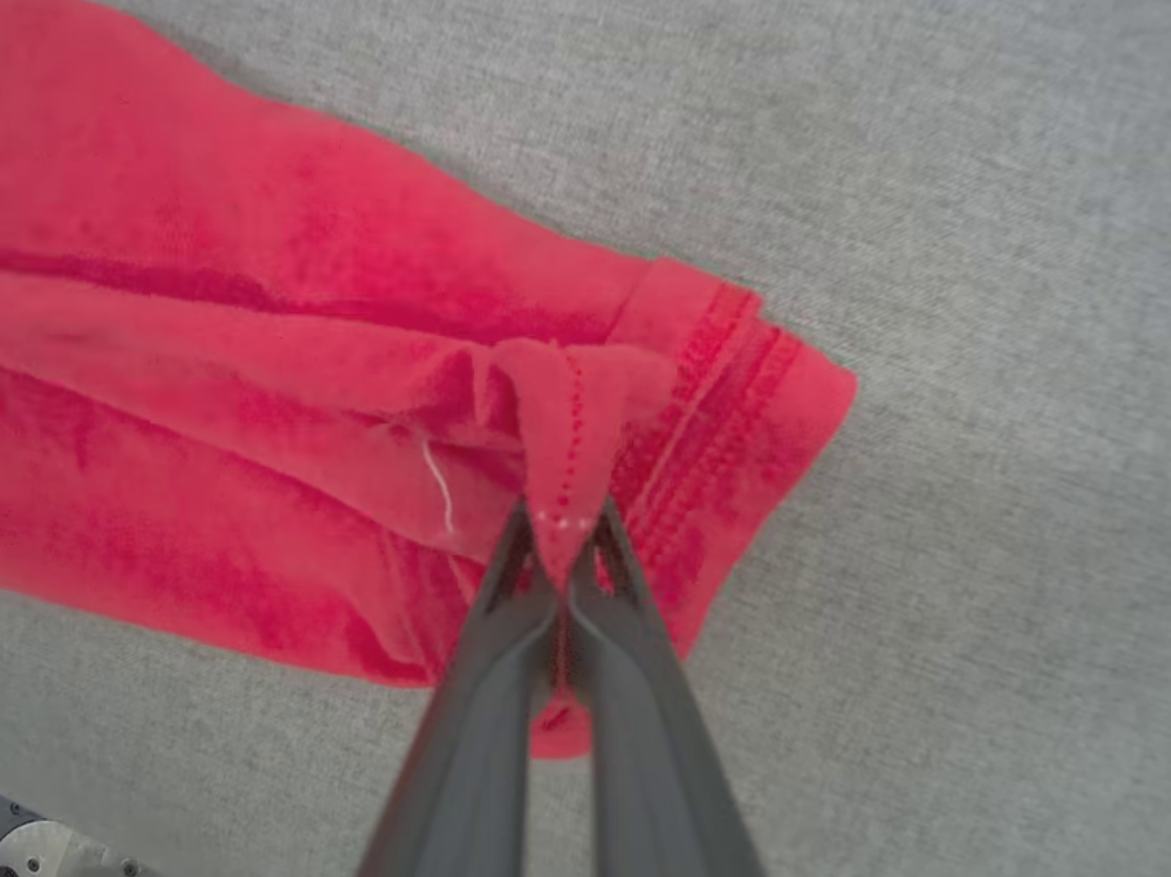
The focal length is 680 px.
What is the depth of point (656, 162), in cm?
13.3
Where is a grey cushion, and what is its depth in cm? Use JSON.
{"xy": [1018, 121], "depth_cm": 12.9}
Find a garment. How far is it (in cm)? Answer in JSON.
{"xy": [122, 344], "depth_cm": 13.9}
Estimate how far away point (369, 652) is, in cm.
13.9
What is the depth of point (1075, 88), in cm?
12.9
